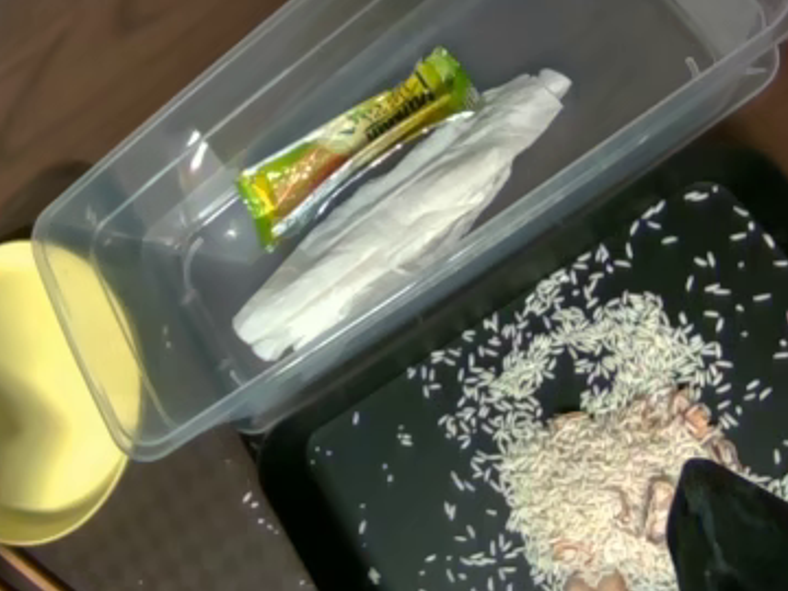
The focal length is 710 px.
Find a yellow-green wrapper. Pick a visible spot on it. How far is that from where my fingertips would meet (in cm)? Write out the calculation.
Where the fingertips would meet: at (309, 520), depth ≈ 9.5 cm
Yellow-green wrapper: at (281, 193), depth ≈ 38.0 cm
Forward = object depth − fingertip depth = 38.0 − 9.5 = 28.5 cm
Right of the fingertips ≈ -1.6 cm
Down from the fingertips ≈ -7.0 cm
Distance = √(forward² + right² + down²) = √(28.5² + (-1.6)² + (-7.0)²) = 29.4 cm
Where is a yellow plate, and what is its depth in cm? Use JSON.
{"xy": [3, 412], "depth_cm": 46.3}
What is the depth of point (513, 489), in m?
0.339
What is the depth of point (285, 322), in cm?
36.0
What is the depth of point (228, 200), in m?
0.410
